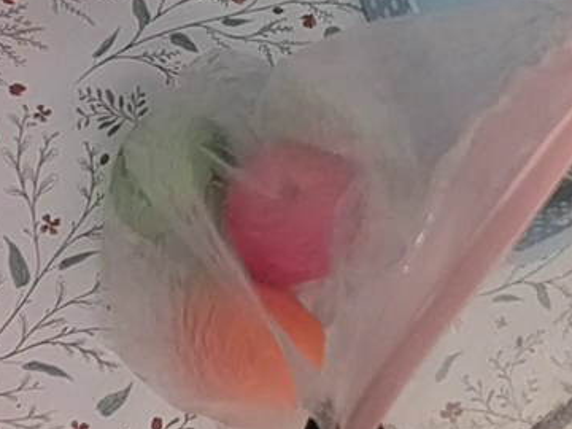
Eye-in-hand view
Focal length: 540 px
[request] Estimate the distance that separates point <172, 297> and point <156, 374>. Give it in centimetres.
[reply] approx. 5.7 centimetres
[request] Find the distance between point <482, 342> and point <89, 202>. Give it in centimetres.
[reply] approx. 30.6 centimetres
[request] Looking at this photo, what's the depth of point <15, 340>? Give it in centimetres.
[reply] approx. 33.1 centimetres
[request] Which lies at the greater depth: point <172, 297> or point <482, 342>?
[reply] point <482, 342>
[request] distance from camera to point <35, 18>? Give it in centimetres.
[reply] approx. 34.5 centimetres
[request] what's the real distance point <126, 89> to point <15, 340>
Give it in centimetres.
[reply] approx. 18.8 centimetres
[request] Estimate how far from the lens point <126, 89> is. Give it in centimetres.
[reply] approx. 35.7 centimetres
[request] Camera-to-point <156, 374> range? Give it in centimetres.
[reply] approx. 34.6 centimetres
